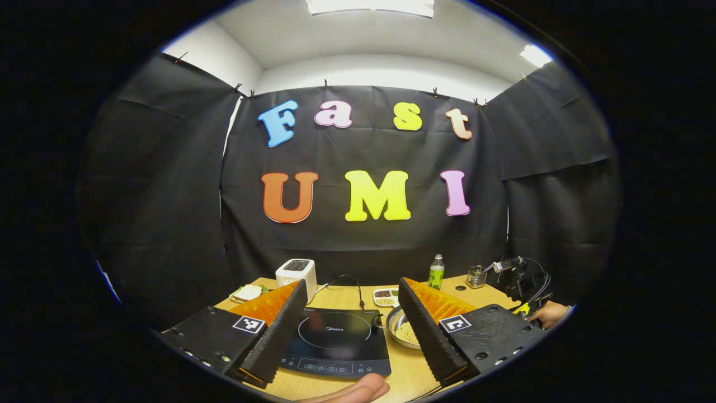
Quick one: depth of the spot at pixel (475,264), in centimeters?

81.5 centimeters

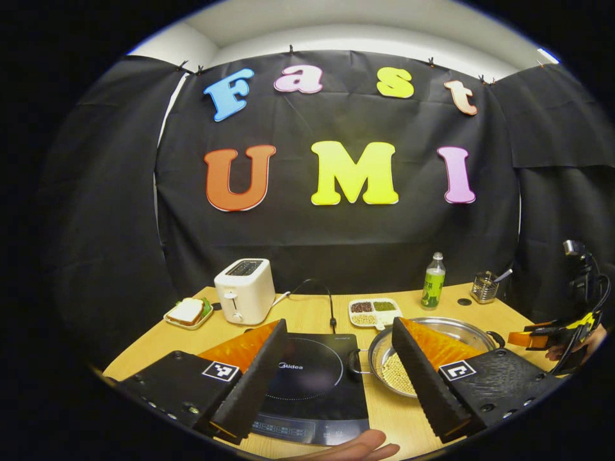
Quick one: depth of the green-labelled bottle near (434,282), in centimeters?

46.7 centimeters

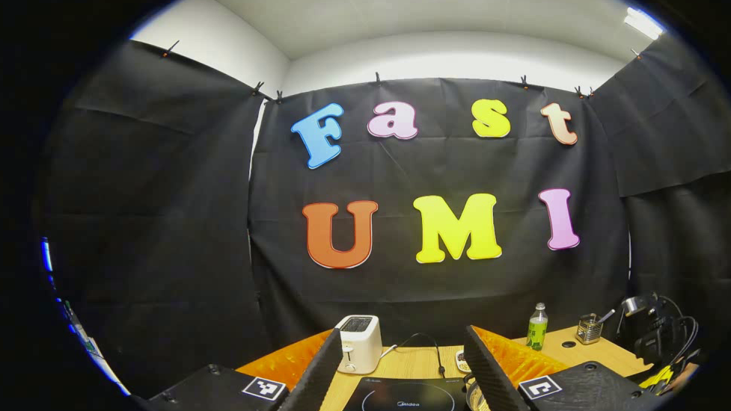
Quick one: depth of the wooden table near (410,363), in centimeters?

57.3 centimeters

